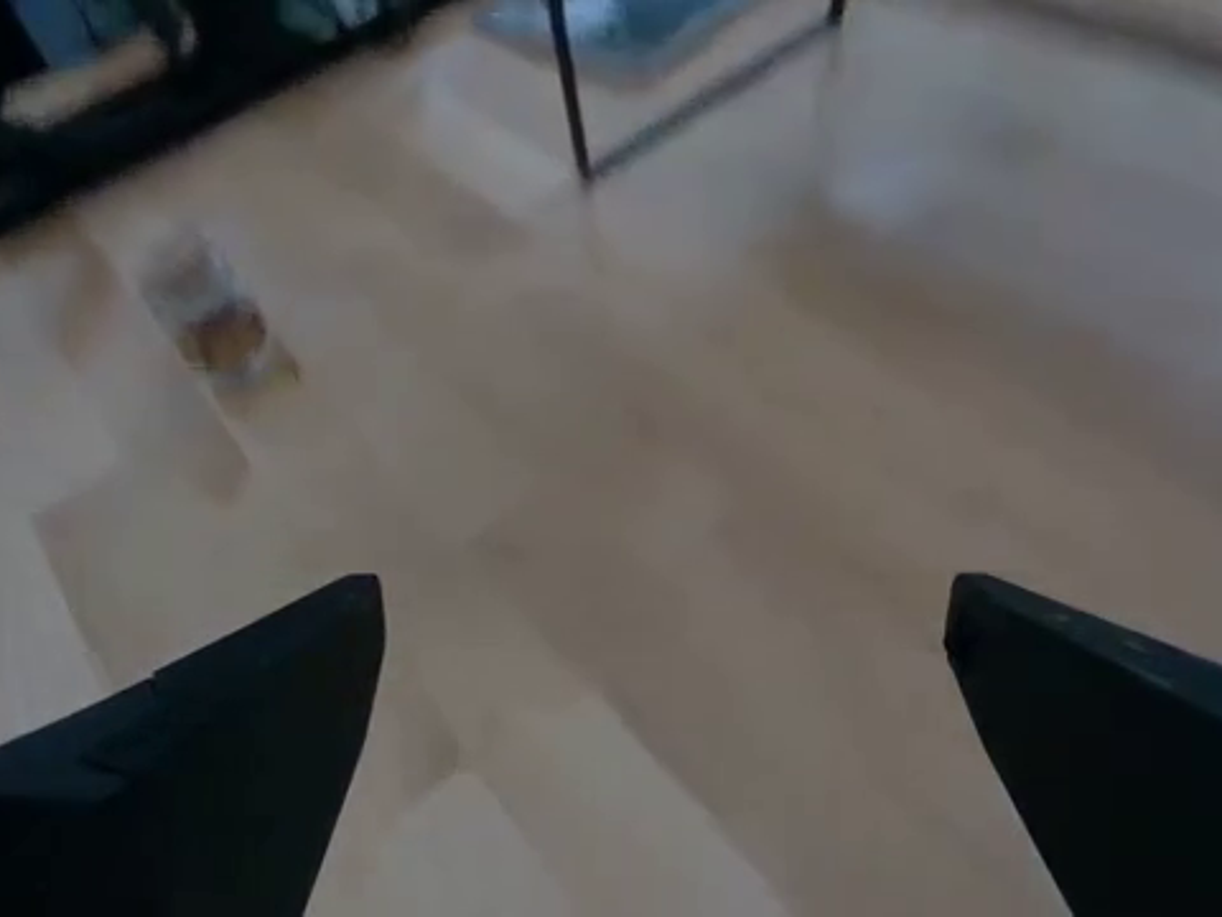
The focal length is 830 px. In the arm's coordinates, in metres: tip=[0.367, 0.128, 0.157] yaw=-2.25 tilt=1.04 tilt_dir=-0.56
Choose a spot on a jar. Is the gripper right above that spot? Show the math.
Jar: at (227, 334)
Where the gripper would land: (732, 865)
Gap right in the picture ≈ -0.197 m
Gap up in the picture ≈ 0.215 m
Picture right, in the arm's axes = (cos(yaw), sin(yaw)) = (cos(-2.25), sin(-2.25)) = (-0.628, -0.778)
Picture up, in the arm's axes = (-sin(yaw), cos(yaw)) = (0.778, -0.628)
Move = gap right × picture right + gap up × picture up = -0.197 × (-0.628, -0.778) + 0.215 × (0.778, -0.628) = (0.291, 0.018) m
Goal = tip + move = (0.367, 0.128) + (0.291, 0.018) = (0.658, 0.146) m
Length of the move = √(0.291² + 0.018²) = 0.292 m
Lined up (within 0.02 m)? 0.292 ≥ 0.02, so no
